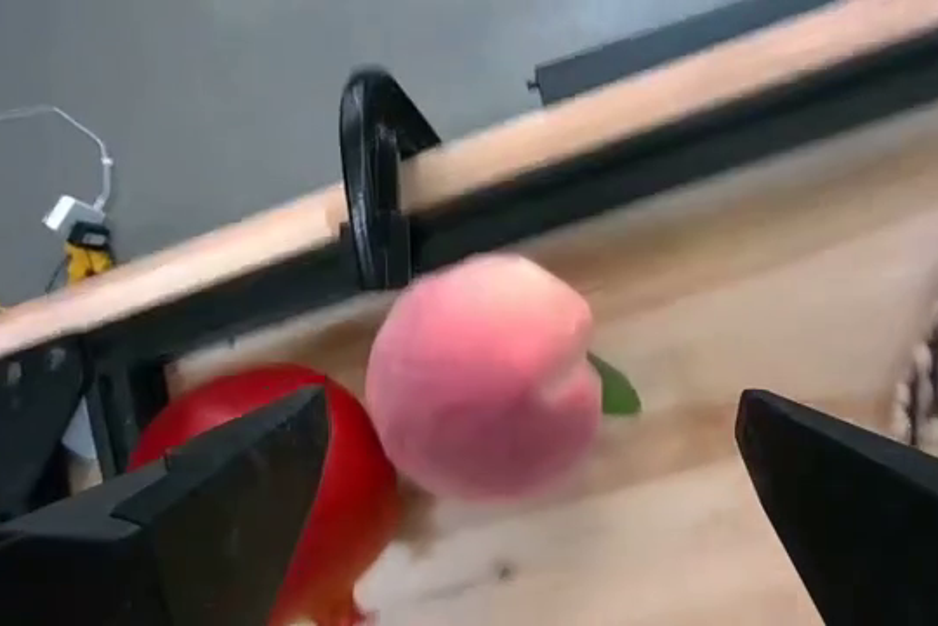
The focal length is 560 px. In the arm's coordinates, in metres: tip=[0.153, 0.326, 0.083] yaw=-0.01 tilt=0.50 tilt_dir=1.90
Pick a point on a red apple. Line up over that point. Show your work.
Red apple: pixel (356, 491)
Spot straight below the gripper: (561, 407)
Error right in the image: about -0.058 m
Error up in the image: about -0.024 m
Image right, in the arm's axes = (cos(yaw), sin(yaw)) = (cos(-0.01), sin(-0.01)) = (1.000, -0.010)
Image up, in the arm's axes = (-sin(yaw), cos(yaw)) = (0.010, 1.000)
Move = error right * image right + error up * image up = -0.058 * (1.000, -0.010) + (-0.024) * (0.010, 1.000) = (-0.058, -0.023) m
Goal = tip + move = (0.153, 0.326) + (-0.058, -0.023) = (0.095, 0.303) m
Distance to move = sqrt((-0.058)^2 + (-0.023)^2) = 0.062 m
Already lined up (within 0.02 m)? 0.062 >= 0.02, so no
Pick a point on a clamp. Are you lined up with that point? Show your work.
Clamp: pixel (379, 183)
Spot straight below the gripper: (561, 407)
Error right in the image: about -0.061 m
Error up in the image: about 0.072 m
Image right, in the arm's axes = (cos(yaw), sin(yaw)) = (cos(-0.01), sin(-0.01)) = (1.000, -0.010)
Image up, in the arm's axes = (-sin(yaw), cos(yaw)) = (0.010, 1.000)
Move = error right * image right + error up * image up = -0.061 * (1.000, -0.010) + 0.072 * (0.010, 1.000) = (-0.060, 0.073) m
Goal = tip + move = (0.153, 0.326) + (-0.060, 0.073) = (0.093, 0.399) m
Distance to move = sqrt((-0.060)^2 + 0.073^2) = 0.094 m
Lined up (within 0.02 m)? 0.094 >= 0.02, so no
